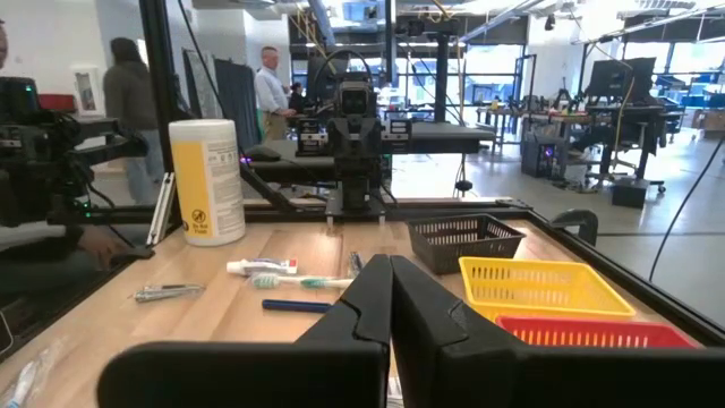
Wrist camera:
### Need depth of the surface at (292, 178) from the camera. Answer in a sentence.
The camera's distance to the surface at (292, 178) comes out to 1.08 meters.

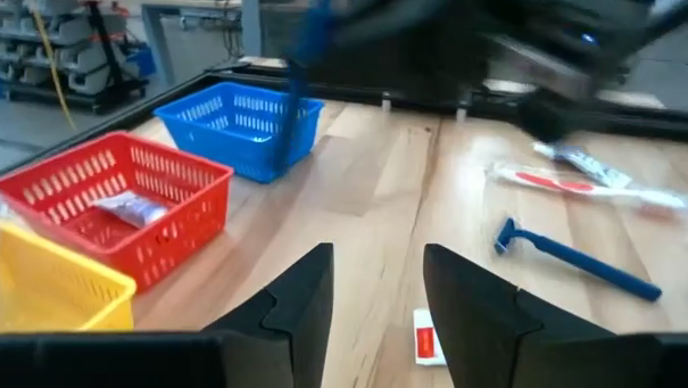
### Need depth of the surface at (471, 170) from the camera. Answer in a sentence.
The camera's distance to the surface at (471, 170) comes out to 0.41 meters.

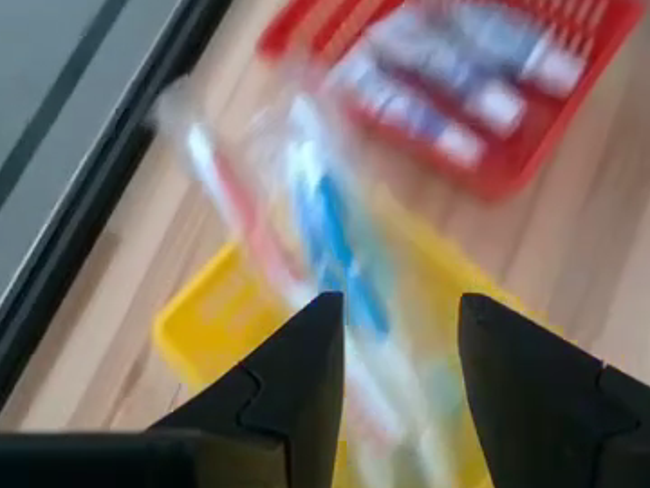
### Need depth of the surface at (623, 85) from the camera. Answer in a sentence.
The camera's distance to the surface at (623, 85) comes out to 0.29 meters.

